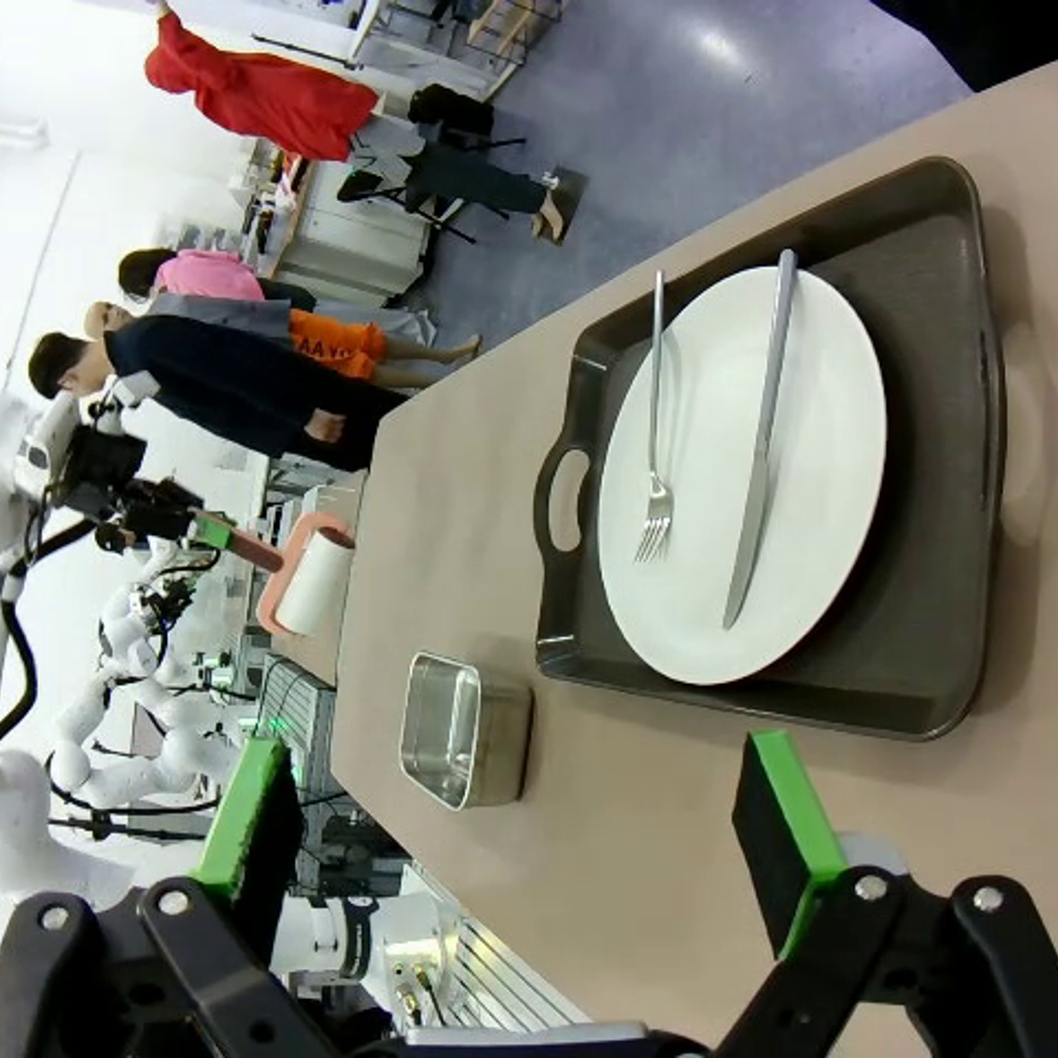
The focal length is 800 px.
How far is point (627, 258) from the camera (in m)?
2.374
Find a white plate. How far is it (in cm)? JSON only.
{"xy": [818, 441], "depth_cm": 41.4}
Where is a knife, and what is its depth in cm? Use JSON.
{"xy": [763, 441], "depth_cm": 44.6}
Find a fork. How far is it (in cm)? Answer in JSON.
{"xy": [655, 514], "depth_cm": 54.2}
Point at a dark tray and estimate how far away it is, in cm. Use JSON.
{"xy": [929, 441], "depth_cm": 36.1}
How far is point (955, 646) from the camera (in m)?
0.330
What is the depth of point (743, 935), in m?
0.411
